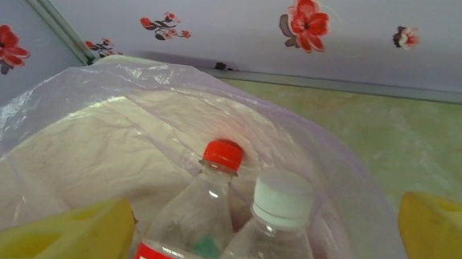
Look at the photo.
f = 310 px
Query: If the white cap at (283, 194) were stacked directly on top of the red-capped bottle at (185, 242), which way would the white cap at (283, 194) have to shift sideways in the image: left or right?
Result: left
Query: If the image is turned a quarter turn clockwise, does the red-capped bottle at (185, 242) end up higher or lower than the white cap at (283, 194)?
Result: higher
